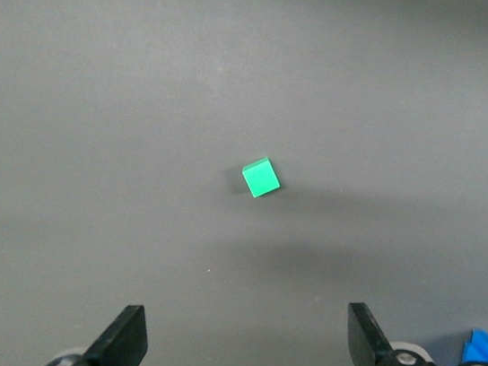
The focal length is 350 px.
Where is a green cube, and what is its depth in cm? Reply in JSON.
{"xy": [260, 176], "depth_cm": 42.3}
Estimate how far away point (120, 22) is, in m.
0.402
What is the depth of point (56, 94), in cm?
41.7
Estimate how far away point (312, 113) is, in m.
0.437
